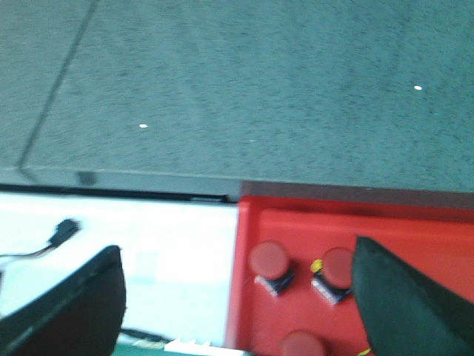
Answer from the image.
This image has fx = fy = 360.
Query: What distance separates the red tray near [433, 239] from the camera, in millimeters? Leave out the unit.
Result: 412
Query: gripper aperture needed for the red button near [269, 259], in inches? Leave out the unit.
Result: 1.5
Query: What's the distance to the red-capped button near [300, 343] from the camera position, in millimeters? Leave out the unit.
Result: 311
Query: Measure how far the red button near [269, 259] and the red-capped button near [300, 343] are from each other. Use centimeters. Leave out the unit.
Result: 7.5
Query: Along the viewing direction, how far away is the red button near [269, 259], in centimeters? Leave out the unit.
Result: 34.9
